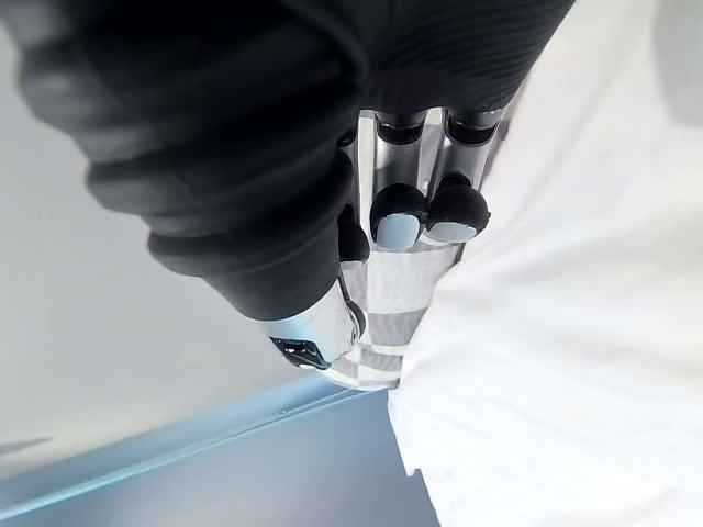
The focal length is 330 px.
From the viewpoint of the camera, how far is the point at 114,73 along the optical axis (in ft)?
0.125

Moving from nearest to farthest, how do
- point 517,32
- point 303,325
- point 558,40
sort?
point 517,32, point 303,325, point 558,40

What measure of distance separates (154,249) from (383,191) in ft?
0.302

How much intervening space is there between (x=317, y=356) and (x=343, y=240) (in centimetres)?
4.7

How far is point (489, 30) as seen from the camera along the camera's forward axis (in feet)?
0.198

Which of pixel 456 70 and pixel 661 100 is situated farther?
pixel 661 100

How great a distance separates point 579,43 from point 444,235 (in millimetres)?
140

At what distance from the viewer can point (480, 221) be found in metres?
0.119

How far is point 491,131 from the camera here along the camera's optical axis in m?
0.118

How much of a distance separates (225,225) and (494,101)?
72 mm

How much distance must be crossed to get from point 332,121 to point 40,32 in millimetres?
37

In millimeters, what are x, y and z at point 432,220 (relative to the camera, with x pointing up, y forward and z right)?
(21, 125, 33)

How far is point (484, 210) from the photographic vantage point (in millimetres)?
123

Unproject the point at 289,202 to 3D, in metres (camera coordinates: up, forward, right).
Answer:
(0.012, 0.057, -0.009)

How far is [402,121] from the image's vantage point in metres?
0.115

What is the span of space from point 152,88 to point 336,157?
1.29 inches

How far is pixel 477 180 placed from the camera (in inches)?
5.26

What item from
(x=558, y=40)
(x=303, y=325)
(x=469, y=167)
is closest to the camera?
(x=303, y=325)

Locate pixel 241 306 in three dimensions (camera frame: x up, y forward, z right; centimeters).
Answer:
(-0.7, 7.5, -2.3)

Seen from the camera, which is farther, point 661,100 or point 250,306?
point 661,100

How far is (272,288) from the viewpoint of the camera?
0.067 meters

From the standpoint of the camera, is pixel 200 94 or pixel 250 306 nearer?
pixel 200 94

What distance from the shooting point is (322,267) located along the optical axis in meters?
0.072
